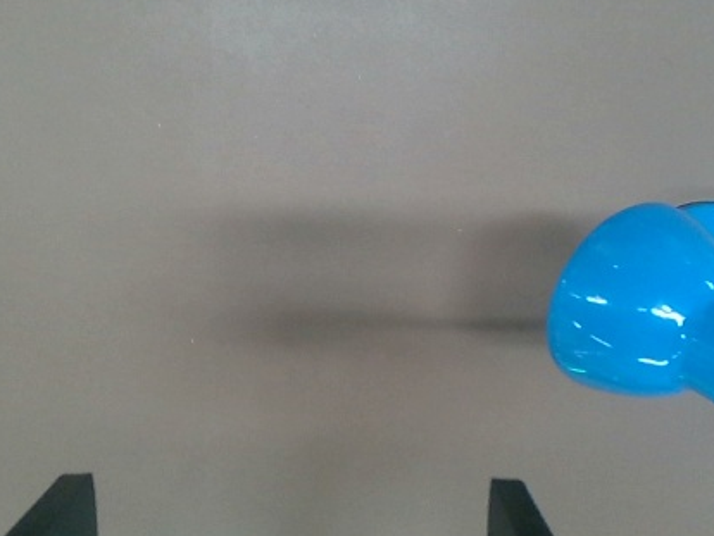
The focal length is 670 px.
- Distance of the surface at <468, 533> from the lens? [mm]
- 654 mm
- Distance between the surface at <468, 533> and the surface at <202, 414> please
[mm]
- 281 mm
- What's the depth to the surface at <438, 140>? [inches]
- 22 in
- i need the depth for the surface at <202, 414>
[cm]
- 62 cm
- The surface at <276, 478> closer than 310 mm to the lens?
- No
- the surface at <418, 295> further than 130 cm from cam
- No
